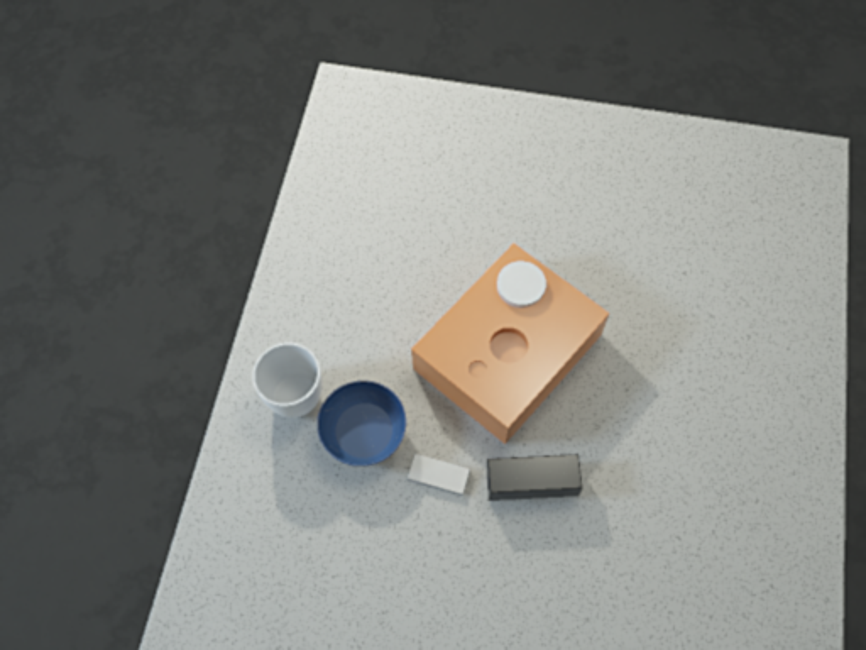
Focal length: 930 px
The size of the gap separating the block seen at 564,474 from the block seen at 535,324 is 2.1 cm.
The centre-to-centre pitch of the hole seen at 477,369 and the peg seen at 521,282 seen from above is 9.4 cm.
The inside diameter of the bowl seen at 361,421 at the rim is 7.9 cm.
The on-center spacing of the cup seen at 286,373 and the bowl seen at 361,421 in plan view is 7.5 cm.
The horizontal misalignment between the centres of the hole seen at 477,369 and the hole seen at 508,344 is 3.7 cm.
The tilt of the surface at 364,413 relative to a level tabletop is 0 degrees.
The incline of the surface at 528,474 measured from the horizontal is 0 degrees.
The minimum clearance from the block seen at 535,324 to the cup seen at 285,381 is 8.4 cm.
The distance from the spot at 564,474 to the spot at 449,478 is 10.4 cm.
